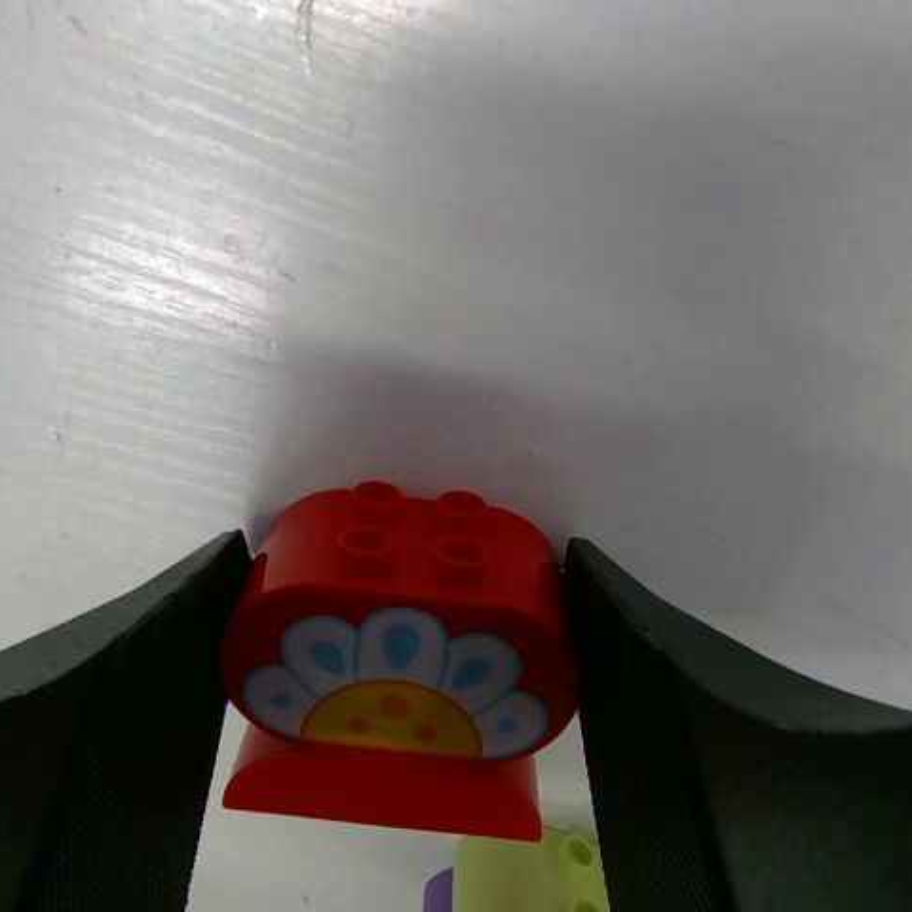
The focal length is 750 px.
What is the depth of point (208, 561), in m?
0.127
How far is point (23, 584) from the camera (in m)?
0.163
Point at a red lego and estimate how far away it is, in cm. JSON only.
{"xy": [396, 627], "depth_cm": 11.9}
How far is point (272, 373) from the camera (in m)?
0.137
